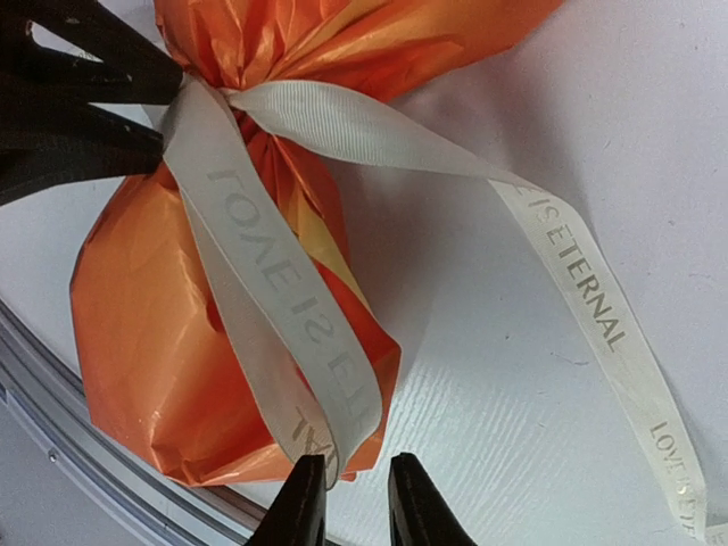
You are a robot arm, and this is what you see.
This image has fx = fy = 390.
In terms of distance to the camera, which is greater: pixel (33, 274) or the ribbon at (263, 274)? pixel (33, 274)
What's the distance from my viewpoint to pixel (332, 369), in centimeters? 9.7 cm
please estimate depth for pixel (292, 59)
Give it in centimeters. 9.7 cm
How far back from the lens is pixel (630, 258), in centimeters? 13.7 cm
